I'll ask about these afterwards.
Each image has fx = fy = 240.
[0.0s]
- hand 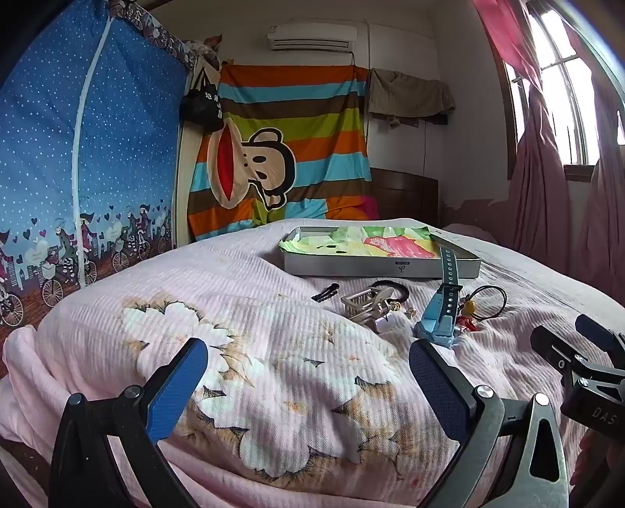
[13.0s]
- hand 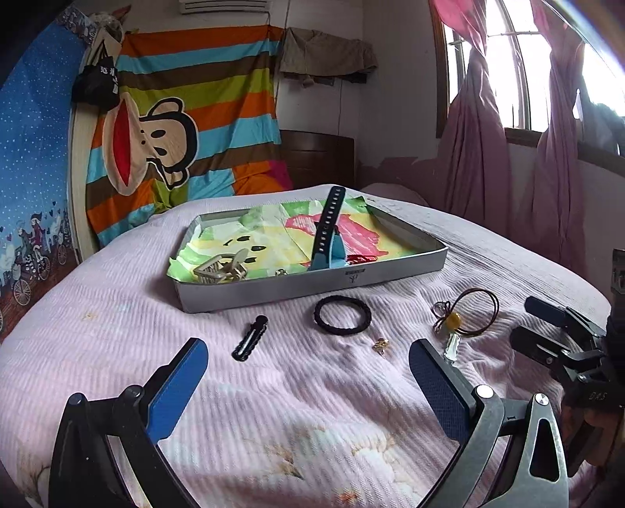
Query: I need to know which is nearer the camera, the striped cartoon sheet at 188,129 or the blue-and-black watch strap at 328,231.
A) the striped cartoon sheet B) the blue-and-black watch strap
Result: B
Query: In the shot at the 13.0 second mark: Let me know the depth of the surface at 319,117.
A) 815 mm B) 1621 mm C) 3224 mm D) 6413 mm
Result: B
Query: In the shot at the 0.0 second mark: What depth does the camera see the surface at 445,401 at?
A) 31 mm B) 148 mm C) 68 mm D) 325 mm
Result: C
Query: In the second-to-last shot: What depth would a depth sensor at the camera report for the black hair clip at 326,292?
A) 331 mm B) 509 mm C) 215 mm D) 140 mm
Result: A
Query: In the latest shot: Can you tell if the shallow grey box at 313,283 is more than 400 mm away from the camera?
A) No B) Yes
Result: A
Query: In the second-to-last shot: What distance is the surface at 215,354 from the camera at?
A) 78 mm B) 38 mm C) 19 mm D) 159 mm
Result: D
